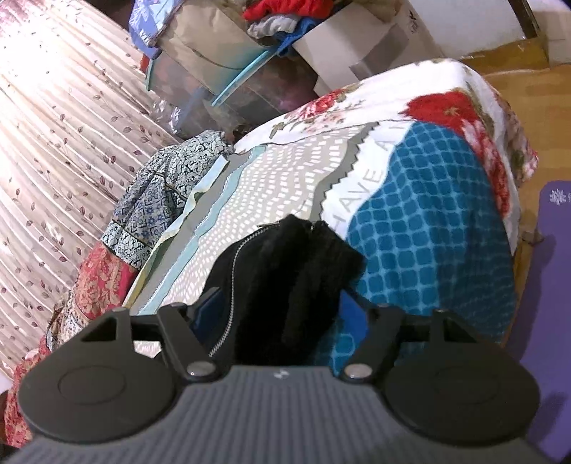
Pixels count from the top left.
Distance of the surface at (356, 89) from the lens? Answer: 35.6 cm
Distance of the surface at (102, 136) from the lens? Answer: 116.4 cm
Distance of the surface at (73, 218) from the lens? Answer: 113.5 cm
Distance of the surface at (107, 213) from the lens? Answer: 124.8 cm
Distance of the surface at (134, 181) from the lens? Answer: 90.3 cm
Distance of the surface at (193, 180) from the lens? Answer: 77.1 cm
